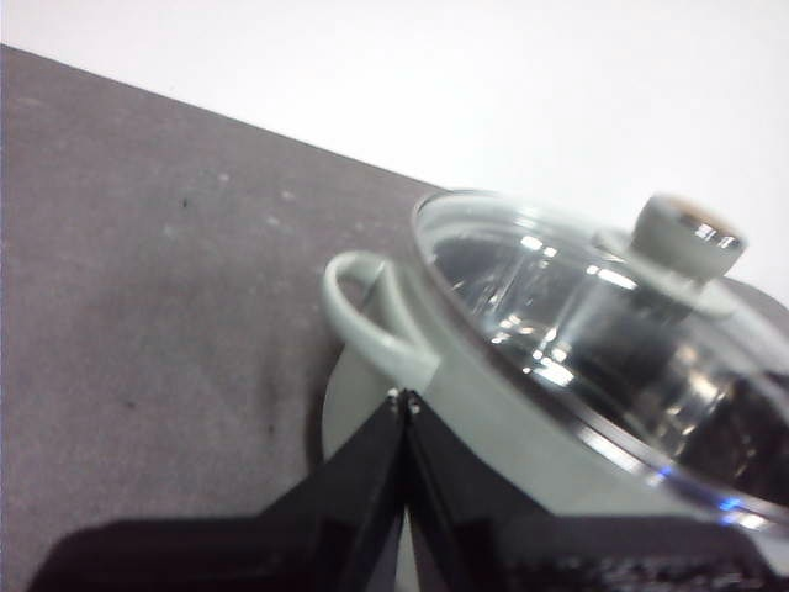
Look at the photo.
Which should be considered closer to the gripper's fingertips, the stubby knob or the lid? The stubby knob.
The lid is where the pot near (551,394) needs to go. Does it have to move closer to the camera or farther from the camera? Farther.
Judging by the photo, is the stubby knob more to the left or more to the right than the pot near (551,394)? Right.
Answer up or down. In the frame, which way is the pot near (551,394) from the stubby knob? Down.
